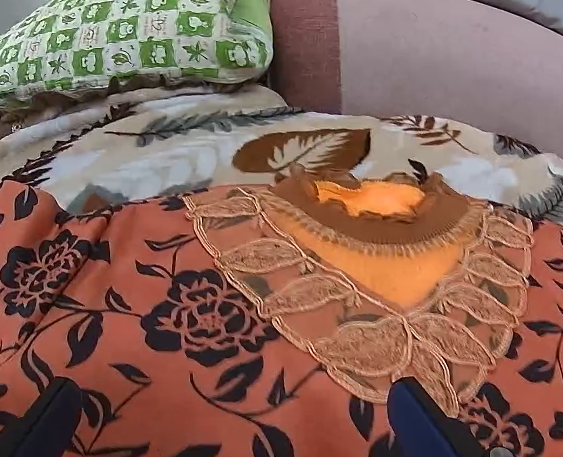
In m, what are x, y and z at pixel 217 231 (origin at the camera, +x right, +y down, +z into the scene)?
(-0.043, 0.002, 0.240)

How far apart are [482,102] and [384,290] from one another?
412 millimetres

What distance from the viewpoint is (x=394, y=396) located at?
0.337 ft

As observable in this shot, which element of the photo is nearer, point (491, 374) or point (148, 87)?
point (491, 374)

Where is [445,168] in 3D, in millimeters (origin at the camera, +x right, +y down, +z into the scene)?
(173, -66, 350)

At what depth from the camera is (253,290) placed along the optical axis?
20.5 cm

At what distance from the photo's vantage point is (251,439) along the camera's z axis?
0.139 m

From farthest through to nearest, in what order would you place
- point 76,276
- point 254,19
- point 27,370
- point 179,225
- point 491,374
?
1. point 254,19
2. point 179,225
3. point 76,276
4. point 491,374
5. point 27,370

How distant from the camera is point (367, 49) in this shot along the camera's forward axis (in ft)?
1.476

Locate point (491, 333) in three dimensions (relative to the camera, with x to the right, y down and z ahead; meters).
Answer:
(0.130, 0.058, 0.188)

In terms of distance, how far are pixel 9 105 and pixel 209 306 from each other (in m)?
0.421

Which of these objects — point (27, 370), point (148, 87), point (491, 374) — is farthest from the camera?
point (148, 87)

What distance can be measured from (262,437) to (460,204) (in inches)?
9.37

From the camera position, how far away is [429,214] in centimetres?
26.6

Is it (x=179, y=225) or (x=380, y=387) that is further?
(x=179, y=225)

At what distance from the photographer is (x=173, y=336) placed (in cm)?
17.8

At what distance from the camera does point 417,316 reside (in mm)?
196

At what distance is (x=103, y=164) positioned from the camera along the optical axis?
32.4 cm

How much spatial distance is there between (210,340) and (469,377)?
14.3 cm

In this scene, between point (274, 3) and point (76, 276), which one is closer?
point (76, 276)

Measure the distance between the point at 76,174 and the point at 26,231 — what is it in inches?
5.10

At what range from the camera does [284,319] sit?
0.626ft
